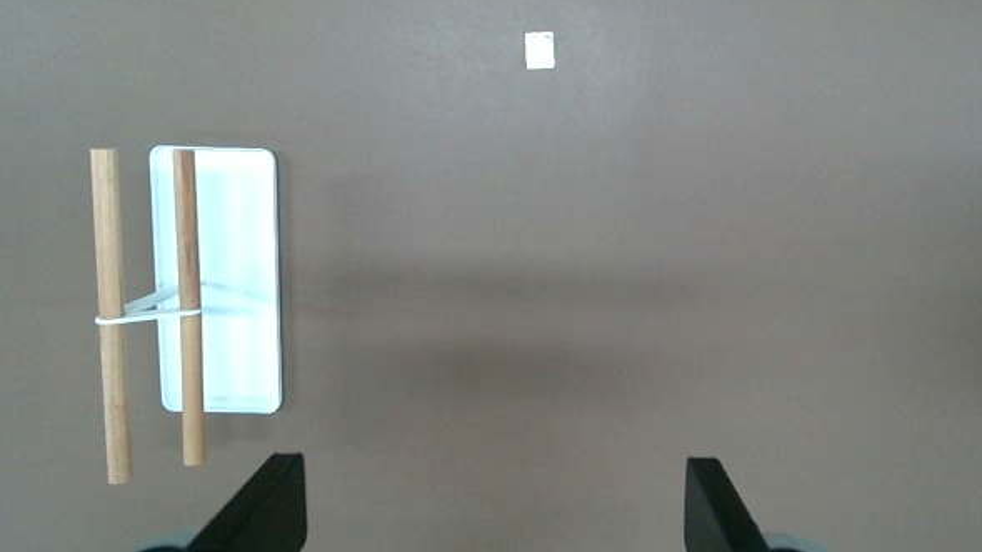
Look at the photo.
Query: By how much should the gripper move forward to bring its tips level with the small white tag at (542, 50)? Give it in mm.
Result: 409 mm
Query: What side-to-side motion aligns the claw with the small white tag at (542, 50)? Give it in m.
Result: right 0.013 m
